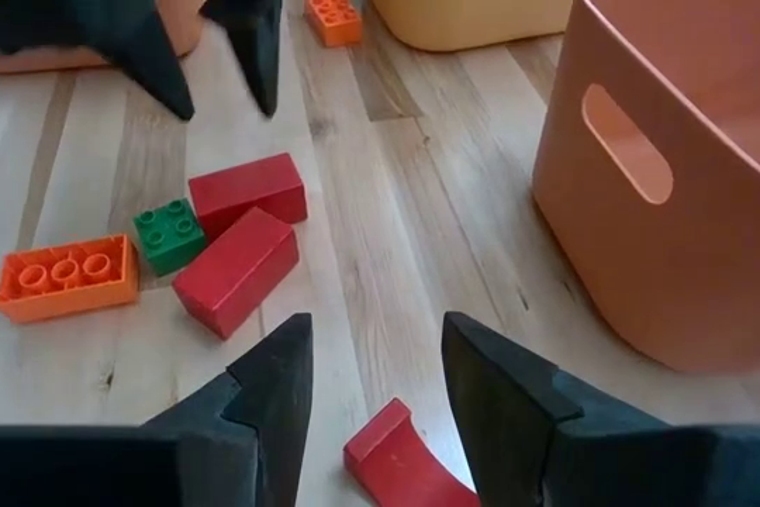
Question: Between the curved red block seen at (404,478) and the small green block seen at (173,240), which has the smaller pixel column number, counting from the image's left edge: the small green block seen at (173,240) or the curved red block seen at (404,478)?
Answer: the small green block

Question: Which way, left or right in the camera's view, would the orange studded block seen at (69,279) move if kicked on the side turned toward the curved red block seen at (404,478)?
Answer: left

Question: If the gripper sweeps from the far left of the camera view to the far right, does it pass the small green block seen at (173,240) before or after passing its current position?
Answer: before

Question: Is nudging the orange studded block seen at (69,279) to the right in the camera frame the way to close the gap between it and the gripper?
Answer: yes

